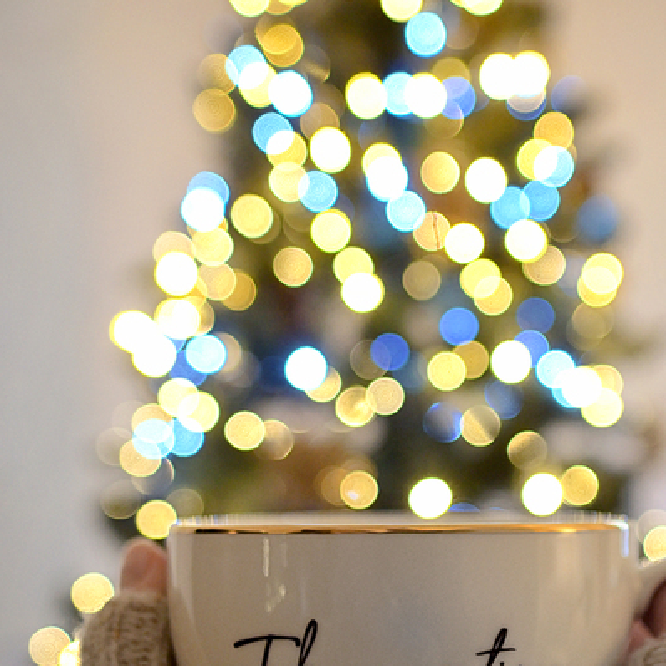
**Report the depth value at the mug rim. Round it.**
roughly 0.33m

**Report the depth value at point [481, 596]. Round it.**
roughly 0.32m

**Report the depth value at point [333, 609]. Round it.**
roughly 0.32m

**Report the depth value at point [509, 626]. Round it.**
roughly 0.32m

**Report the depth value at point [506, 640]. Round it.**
roughly 0.32m

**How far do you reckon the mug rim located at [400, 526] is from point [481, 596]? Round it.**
roughly 0.03m

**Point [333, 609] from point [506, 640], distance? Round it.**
roughly 0.04m

